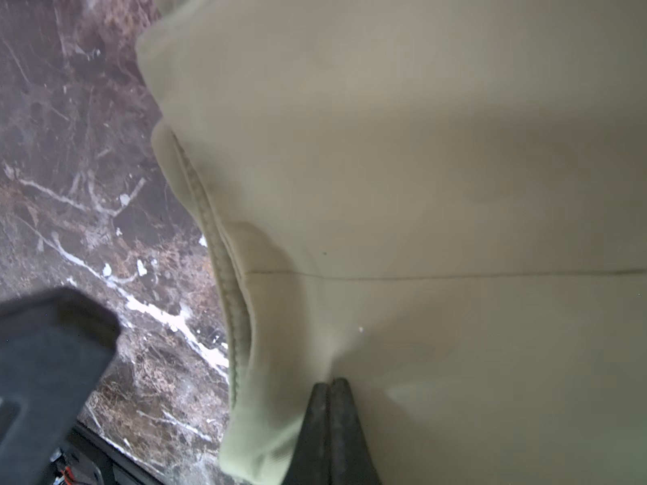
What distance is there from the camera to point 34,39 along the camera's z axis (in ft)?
0.53

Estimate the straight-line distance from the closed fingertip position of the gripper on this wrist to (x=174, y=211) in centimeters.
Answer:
11.5

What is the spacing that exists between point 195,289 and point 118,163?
8.0cm

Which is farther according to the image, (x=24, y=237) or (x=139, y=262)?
(x=24, y=237)

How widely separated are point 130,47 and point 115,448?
12.49 inches

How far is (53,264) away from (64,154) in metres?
0.10

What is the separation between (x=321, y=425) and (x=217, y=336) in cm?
10.3

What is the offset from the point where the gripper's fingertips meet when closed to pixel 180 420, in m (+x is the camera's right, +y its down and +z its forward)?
(-0.104, 0.069, 0.103)

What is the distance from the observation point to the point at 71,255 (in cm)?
20.6

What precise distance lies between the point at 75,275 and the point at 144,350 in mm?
79

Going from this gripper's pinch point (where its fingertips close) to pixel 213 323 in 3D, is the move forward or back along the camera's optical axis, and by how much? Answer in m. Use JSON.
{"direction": "forward", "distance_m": 0.060}

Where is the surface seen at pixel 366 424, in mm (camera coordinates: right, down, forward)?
(15, 59, 93)

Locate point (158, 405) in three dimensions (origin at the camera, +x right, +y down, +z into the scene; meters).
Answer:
(-0.122, 0.113, 0.205)

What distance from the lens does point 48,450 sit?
58mm

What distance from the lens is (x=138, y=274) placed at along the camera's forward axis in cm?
17.4

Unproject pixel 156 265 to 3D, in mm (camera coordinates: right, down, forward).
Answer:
(-98, 13, 164)

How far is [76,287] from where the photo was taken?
21.4 cm

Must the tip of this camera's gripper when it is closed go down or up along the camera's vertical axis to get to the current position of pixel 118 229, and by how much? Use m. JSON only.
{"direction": "up", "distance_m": 0.057}

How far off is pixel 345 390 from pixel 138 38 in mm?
166

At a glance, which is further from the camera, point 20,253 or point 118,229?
point 20,253

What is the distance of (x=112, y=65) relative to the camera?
139 millimetres

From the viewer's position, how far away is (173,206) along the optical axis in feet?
0.48

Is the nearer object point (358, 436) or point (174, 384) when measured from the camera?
point (358, 436)

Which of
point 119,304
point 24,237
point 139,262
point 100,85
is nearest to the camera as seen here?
point 100,85

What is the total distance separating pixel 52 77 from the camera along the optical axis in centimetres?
16.3

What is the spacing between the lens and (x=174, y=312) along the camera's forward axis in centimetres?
16.8

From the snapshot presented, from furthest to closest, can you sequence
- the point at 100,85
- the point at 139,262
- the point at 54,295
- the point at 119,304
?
the point at 119,304, the point at 139,262, the point at 100,85, the point at 54,295
